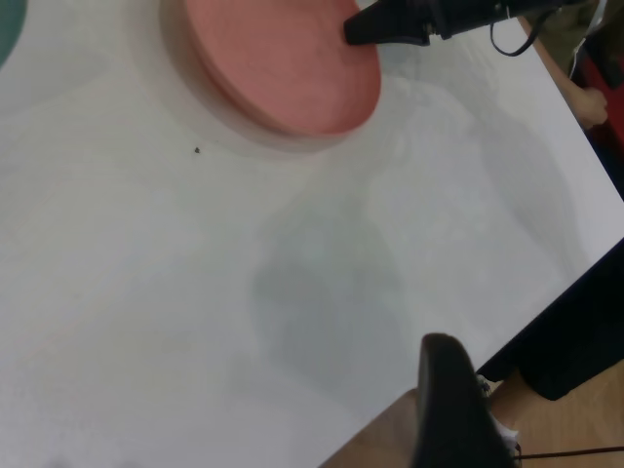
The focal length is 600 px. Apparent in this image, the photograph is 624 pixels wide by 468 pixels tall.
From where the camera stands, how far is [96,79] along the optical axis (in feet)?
1.359

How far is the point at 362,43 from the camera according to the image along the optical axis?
54.9 cm

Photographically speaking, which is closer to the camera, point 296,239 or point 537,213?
point 296,239

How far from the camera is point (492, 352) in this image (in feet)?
1.731

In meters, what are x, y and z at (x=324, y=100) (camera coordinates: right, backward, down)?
(0.005, -0.520, -0.122)

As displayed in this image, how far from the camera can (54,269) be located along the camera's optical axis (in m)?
0.358

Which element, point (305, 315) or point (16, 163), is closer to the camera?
point (16, 163)

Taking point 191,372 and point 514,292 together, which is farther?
point 514,292

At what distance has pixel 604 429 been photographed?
6.021 ft

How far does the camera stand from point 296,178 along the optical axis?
0.477 meters

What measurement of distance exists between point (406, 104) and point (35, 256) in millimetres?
366

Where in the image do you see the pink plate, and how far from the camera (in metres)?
(278, 64), 0.507 metres

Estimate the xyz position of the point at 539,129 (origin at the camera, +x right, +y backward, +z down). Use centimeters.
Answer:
(25.8, -70.2, -13.1)

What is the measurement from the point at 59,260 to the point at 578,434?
1770 mm

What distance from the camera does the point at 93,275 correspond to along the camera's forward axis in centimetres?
36.9

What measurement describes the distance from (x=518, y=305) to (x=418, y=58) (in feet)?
0.880

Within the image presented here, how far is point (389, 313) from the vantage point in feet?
1.571

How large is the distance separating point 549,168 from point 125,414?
1.732ft
